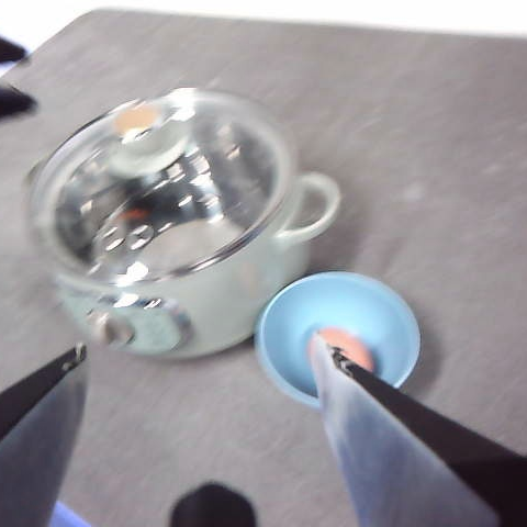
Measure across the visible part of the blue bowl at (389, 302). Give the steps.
Real size ≈ 12.4 cm
Edges: (257, 355), (414, 316)
Apparent size = √((414 − 257)² + (355 − 316)²) = 162 px
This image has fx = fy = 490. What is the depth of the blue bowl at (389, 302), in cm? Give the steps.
Depth = focal length × real size ÷ apparent size = 490 × 12.4 ÷ 162 = 37.5 cm
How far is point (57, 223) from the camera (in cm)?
44.3
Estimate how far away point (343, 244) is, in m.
0.50
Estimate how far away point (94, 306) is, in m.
0.39
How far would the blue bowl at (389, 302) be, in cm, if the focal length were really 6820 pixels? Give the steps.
Depth = focal length × real size ÷ apparent size = 6820 × 12.4 ÷ 162 = 522.0 cm
